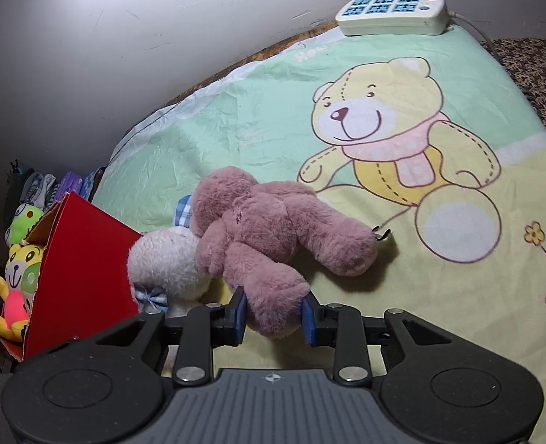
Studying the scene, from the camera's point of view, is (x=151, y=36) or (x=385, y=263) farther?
(x=151, y=36)

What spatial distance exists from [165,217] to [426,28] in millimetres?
429

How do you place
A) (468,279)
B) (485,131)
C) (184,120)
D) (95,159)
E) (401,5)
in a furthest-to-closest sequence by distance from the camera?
(95,159) > (184,120) > (401,5) > (485,131) > (468,279)

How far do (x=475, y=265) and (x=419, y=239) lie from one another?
0.05 meters

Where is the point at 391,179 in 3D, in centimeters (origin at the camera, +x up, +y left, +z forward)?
(3.5, -9.6, 21.1)

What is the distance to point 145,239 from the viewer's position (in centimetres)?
22.3

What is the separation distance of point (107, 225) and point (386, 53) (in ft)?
1.31

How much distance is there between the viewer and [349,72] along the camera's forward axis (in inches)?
11.78

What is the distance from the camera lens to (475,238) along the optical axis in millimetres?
155

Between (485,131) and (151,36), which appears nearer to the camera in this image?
(485,131)

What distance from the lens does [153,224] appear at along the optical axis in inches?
13.96

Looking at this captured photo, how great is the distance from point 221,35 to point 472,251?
0.55 metres

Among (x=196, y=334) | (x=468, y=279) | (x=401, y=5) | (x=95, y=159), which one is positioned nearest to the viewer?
(x=196, y=334)

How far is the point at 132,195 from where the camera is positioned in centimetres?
44.1

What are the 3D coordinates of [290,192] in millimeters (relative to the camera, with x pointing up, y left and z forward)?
(20, -12, 194)

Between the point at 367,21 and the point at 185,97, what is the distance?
404 millimetres

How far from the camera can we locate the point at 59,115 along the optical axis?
601 mm

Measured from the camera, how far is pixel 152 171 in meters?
0.44

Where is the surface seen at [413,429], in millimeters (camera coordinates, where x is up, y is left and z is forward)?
(-38, -26, 36)

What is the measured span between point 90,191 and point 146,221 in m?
0.42

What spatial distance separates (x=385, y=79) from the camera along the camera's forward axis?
26.5 cm

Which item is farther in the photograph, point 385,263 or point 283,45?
point 283,45

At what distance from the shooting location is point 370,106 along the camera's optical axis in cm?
25.9
